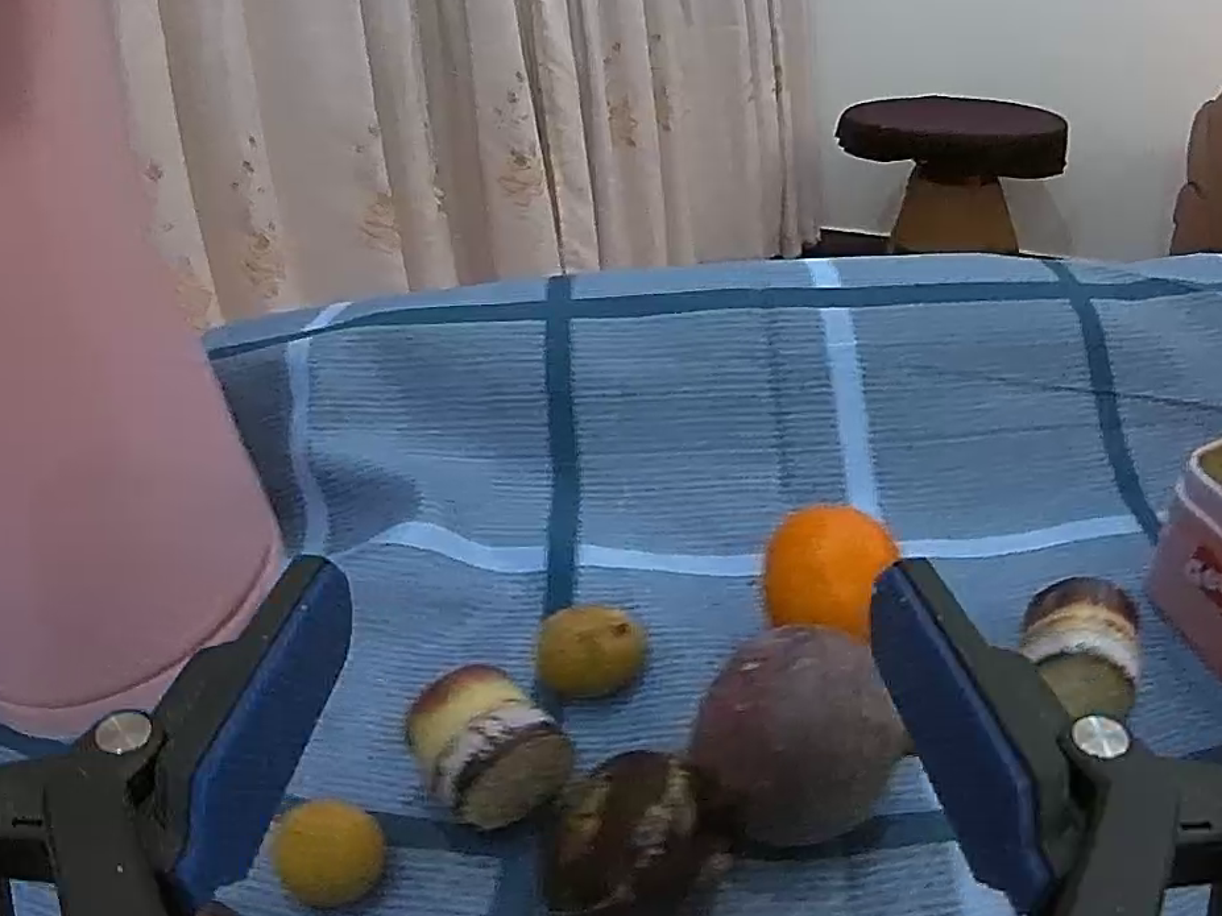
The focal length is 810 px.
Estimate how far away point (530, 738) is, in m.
0.167
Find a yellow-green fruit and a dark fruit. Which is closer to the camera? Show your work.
Yellow-green fruit: at (588, 651), depth ~ 20.3 cm
Dark fruit: at (632, 823), depth ~ 13.8 cm
Compare the depths: 13.8 < 20.3
Closer to the camera: dark fruit
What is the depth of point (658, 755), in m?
0.153
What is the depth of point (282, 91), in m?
1.031
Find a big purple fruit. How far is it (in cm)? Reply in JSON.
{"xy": [796, 733], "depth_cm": 14.5}
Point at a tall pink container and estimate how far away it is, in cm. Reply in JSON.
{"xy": [5, 302], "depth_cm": 16.3}
